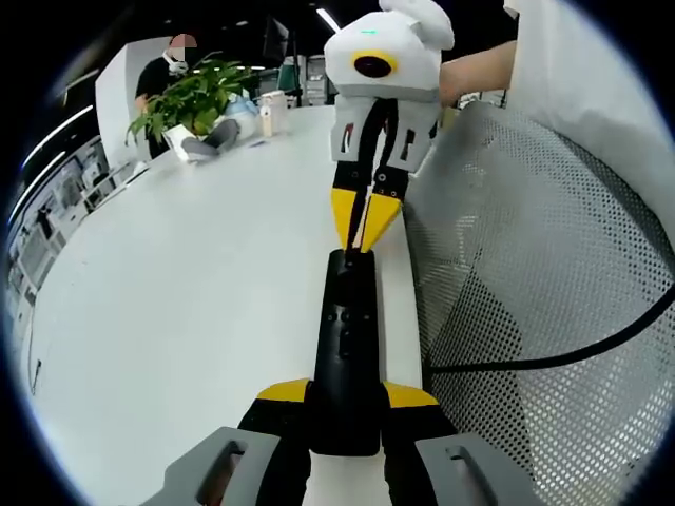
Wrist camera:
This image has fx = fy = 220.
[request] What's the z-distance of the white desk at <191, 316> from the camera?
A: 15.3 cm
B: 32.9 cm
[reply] A
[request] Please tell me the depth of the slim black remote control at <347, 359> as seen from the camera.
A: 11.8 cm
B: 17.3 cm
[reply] A
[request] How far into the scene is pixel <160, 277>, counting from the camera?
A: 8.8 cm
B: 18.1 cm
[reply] B
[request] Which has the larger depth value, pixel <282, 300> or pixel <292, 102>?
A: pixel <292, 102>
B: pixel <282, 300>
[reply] A
